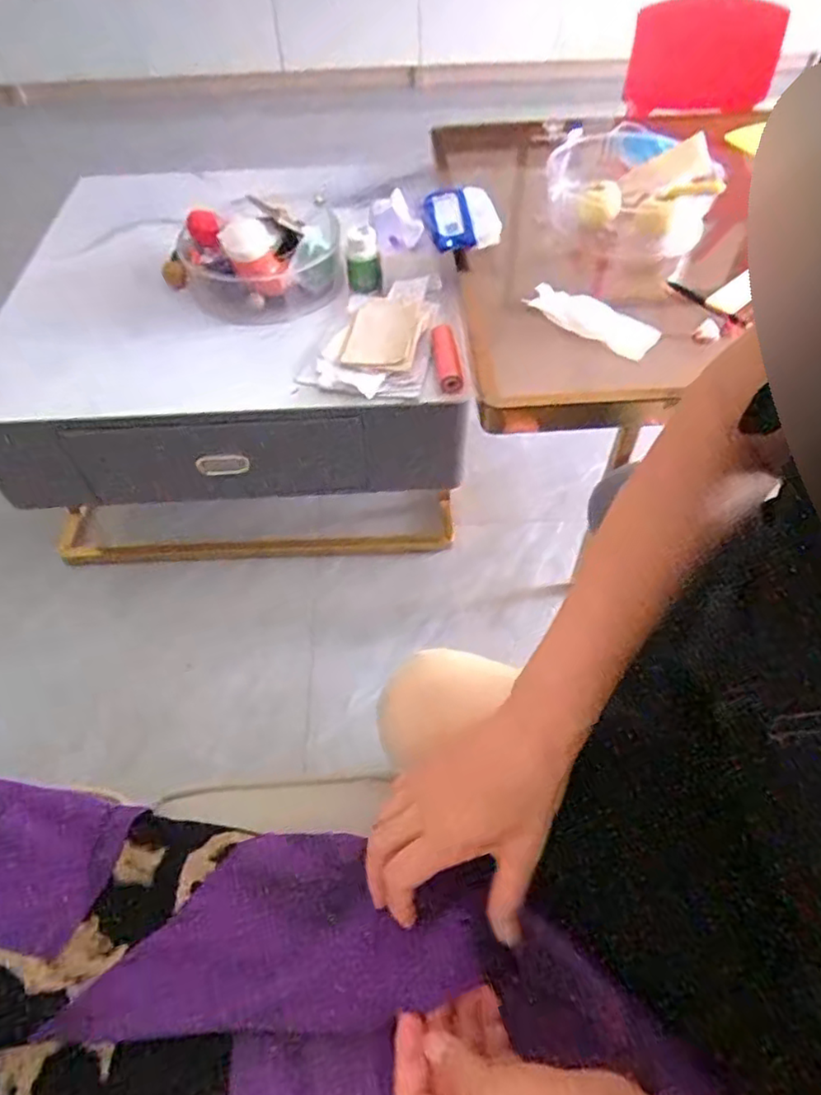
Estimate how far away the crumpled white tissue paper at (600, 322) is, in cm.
80.4
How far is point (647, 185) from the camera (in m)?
0.90
